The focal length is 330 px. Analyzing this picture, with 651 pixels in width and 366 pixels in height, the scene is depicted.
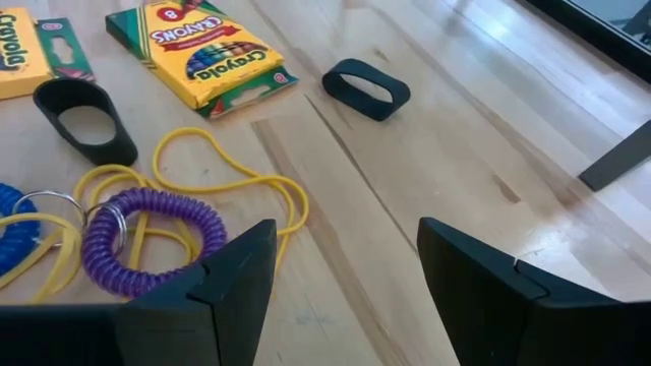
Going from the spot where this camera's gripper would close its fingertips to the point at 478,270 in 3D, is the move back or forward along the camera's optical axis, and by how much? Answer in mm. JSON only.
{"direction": "back", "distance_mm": 36}

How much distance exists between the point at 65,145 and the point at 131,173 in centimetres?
4.0

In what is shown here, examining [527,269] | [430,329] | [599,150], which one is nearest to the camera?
[527,269]

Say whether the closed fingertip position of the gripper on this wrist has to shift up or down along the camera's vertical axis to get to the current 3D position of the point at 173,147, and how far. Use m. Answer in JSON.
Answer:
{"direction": "up", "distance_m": 0.037}

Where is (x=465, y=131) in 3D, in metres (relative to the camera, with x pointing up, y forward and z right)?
(0.036, 0.236, 0.100)

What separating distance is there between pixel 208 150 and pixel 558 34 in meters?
0.41

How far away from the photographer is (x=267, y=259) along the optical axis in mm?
92

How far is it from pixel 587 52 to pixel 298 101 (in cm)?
34.9

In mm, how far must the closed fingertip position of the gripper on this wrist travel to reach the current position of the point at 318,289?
51

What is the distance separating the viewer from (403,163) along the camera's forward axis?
205 mm

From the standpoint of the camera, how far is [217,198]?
0.541 feet

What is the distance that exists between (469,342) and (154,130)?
17.7 cm

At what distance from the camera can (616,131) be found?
276 mm

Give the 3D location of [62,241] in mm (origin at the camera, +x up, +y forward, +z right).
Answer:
(-24, 134, -107)

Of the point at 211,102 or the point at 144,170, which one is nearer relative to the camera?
the point at 144,170

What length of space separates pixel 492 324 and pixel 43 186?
18.5 cm

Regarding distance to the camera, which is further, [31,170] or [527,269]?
[31,170]

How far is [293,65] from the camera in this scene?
0.790 ft

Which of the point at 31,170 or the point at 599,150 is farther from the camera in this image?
the point at 599,150

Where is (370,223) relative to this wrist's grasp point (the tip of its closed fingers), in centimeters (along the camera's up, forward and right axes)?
(-0.3, 6.6, 1.4)

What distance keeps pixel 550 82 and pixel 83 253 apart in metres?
0.37

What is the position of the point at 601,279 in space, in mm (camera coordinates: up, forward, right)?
(-54, 184, 155)

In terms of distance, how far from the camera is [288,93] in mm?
222

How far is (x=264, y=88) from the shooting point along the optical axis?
214mm

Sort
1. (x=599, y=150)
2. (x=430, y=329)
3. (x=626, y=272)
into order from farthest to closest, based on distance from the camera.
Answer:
(x=599, y=150), (x=626, y=272), (x=430, y=329)

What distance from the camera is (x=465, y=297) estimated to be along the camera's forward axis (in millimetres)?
80

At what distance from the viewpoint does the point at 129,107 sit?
0.19 metres
